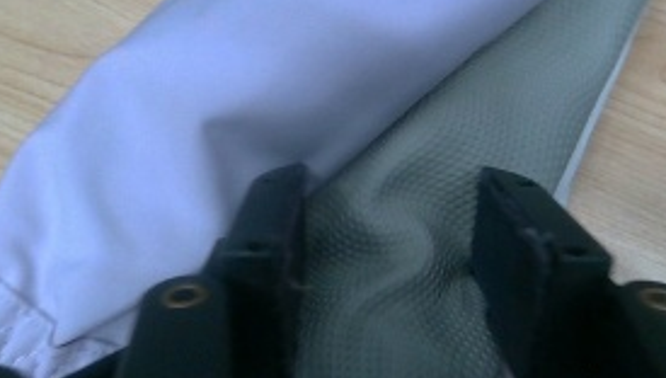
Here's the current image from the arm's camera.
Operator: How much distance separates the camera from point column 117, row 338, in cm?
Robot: 8.7 cm
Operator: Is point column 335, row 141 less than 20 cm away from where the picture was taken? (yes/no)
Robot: Yes
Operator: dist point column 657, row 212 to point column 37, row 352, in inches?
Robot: 5.1 in
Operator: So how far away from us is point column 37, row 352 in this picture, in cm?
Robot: 8.8 cm
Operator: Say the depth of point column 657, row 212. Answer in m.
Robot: 0.119 m
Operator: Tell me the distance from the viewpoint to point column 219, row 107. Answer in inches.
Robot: 3.2 in
